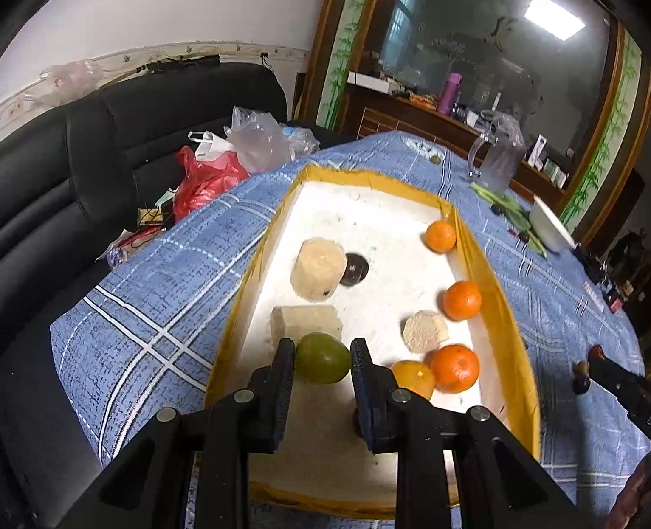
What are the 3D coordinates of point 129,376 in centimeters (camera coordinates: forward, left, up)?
(10.2, 10.6, -5.9)

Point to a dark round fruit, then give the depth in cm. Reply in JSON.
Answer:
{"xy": [355, 270], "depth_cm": 19.8}

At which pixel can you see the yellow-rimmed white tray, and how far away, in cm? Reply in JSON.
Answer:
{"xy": [480, 269], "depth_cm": 21.7}

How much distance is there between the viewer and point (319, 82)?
127.1cm

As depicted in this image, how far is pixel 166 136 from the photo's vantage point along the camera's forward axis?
2.209 ft

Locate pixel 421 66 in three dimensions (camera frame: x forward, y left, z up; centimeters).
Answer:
(102.0, -51.0, 105.9)

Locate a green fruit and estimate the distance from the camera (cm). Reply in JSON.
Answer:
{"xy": [322, 364], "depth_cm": 10.9}

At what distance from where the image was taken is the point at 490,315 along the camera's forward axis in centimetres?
18.6

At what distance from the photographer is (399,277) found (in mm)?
231

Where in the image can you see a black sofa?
(69, 170)

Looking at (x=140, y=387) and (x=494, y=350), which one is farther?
(x=494, y=350)

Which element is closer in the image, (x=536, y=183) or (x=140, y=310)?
(x=140, y=310)

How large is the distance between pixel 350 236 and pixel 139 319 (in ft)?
0.649

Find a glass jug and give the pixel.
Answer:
(496, 161)

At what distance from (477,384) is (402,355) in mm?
72

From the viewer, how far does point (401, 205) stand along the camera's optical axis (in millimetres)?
294

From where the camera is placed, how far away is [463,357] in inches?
5.81

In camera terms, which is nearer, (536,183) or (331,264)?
(331,264)

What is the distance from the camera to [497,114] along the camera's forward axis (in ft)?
2.951

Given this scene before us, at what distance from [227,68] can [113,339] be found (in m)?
1.139

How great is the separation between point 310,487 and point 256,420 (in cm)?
7.3

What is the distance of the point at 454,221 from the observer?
27.6cm
